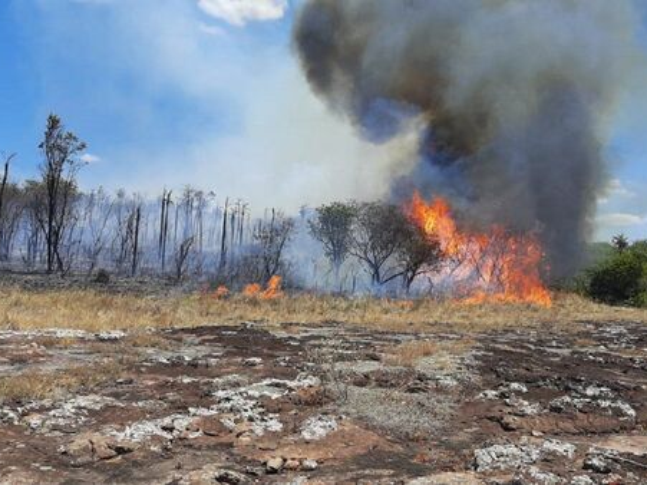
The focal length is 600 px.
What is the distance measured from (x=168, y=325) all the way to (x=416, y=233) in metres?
24.2

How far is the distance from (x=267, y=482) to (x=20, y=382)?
4.98 m

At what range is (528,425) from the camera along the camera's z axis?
8.27 meters

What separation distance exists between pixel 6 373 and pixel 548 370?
1020 cm

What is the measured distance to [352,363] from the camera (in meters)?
12.5

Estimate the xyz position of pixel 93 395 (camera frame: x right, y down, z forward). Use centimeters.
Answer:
(-335, 224, 904)

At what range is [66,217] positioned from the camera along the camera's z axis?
65927 millimetres

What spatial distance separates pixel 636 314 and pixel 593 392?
21.9 meters

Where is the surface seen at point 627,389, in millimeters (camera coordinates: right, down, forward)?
(5593, 2706, 10752)

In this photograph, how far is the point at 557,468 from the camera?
253 inches

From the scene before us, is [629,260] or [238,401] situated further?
[629,260]

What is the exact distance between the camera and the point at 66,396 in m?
8.85

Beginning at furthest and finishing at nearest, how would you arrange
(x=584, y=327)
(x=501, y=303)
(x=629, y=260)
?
(x=629, y=260) > (x=501, y=303) > (x=584, y=327)

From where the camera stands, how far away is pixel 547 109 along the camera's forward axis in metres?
34.3

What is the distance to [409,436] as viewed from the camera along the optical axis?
773cm

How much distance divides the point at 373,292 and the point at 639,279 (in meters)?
18.4

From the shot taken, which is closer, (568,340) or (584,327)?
(568,340)

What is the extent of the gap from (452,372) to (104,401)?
6302 mm

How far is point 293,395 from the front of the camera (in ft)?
31.0

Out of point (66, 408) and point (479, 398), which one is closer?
point (66, 408)

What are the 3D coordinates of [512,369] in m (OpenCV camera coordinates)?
(3.94, 2.64, 12.31)

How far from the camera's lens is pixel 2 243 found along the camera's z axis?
229 ft

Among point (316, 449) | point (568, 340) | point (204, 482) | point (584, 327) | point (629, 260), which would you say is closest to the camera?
point (204, 482)
